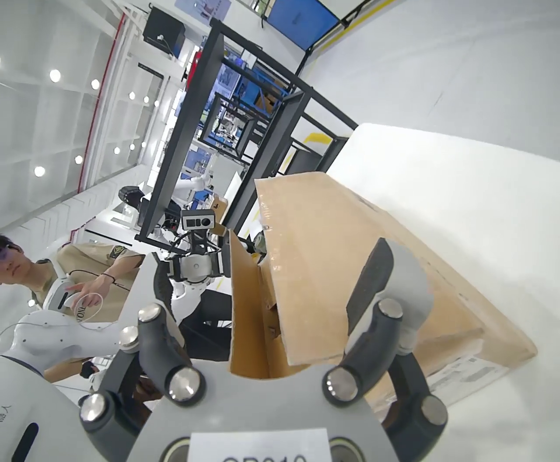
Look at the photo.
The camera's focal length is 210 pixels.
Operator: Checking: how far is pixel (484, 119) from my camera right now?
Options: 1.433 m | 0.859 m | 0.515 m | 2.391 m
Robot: 0.859 m
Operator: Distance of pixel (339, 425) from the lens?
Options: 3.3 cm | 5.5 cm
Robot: 5.5 cm
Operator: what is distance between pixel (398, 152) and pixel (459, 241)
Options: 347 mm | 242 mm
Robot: 242 mm
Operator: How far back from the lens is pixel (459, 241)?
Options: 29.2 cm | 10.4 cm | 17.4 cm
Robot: 29.2 cm
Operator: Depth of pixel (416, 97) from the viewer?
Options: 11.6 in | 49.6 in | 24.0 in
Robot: 49.6 in
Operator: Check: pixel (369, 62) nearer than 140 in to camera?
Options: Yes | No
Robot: Yes
